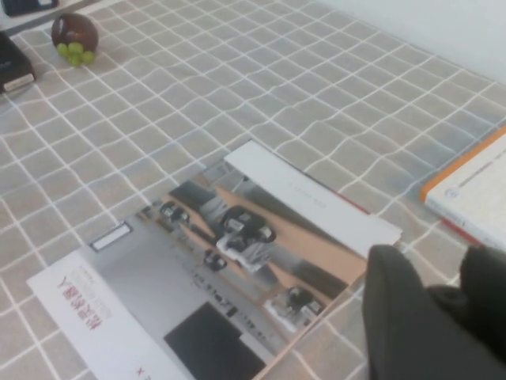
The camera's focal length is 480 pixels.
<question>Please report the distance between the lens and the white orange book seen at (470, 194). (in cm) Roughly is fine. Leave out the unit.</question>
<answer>47</answer>
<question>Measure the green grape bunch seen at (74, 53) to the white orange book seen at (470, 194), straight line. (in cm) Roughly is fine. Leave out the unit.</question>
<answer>56</answer>
